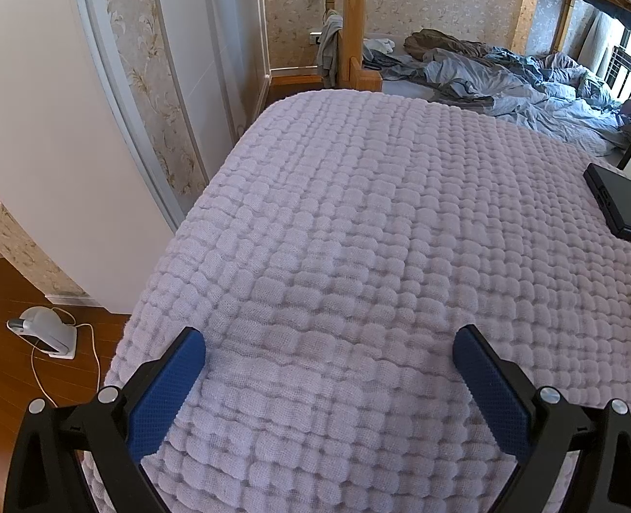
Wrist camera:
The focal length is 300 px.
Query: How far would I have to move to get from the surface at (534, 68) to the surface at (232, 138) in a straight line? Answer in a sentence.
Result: They're about 192.0 centimetres apart.
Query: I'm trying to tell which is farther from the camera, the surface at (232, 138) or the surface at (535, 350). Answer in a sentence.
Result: The surface at (232, 138) is further.
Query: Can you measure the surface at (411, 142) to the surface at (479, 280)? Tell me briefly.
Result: Looks like 10.3 centimetres.
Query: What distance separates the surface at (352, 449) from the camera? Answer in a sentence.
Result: I'd say 8.6 centimetres.
